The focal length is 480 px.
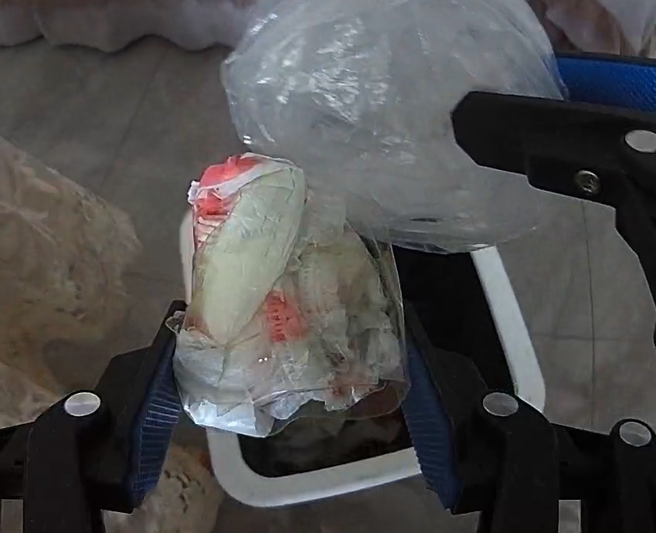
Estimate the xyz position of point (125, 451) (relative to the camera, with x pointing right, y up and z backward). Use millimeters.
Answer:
(-32, -31, -69)

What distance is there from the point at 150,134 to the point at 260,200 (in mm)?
663

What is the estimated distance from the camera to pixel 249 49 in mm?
103

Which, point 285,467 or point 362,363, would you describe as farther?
point 285,467

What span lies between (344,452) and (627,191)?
244 mm

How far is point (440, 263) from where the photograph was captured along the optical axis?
32.0 centimetres

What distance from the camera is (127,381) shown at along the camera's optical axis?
0.084m

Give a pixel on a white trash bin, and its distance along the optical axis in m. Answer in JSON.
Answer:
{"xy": [508, 325], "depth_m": 0.291}

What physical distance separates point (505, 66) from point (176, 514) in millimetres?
261

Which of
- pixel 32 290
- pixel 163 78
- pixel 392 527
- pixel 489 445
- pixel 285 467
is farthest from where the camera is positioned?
pixel 163 78

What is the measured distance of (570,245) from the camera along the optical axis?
621 millimetres

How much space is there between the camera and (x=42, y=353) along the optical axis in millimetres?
273

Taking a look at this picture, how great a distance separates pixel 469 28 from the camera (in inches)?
3.77

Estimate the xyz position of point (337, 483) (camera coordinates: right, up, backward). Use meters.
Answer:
(0.007, -0.125, -0.253)

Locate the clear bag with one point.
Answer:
[384, 86]

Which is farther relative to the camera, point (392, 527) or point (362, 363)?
point (392, 527)

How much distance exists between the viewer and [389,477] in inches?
10.02

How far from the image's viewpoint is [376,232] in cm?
11.2

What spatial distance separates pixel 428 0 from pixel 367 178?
0.045 meters
